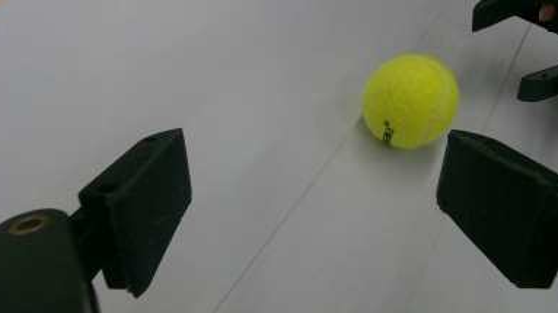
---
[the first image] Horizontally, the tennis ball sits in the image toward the right.
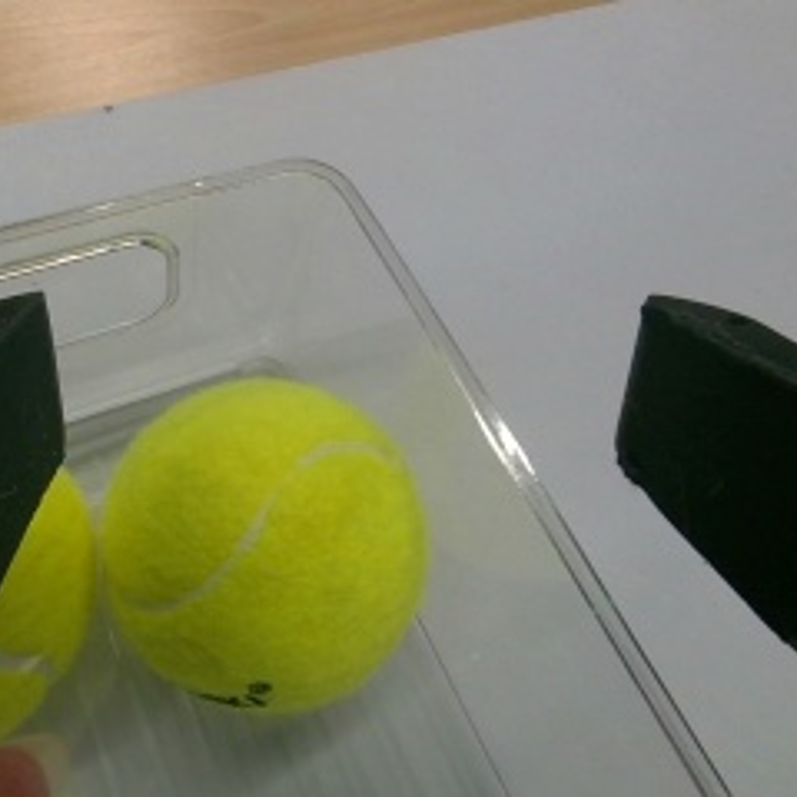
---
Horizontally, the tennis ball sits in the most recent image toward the left.
